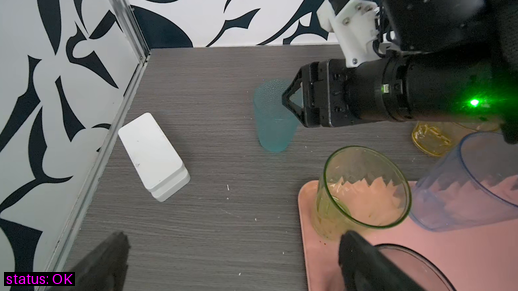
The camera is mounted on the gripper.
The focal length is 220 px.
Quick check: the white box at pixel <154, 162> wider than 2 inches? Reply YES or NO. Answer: YES
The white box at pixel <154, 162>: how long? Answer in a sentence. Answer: I'd guess 5.9 inches.
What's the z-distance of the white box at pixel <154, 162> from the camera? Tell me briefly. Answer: Estimated at 14.3 inches.
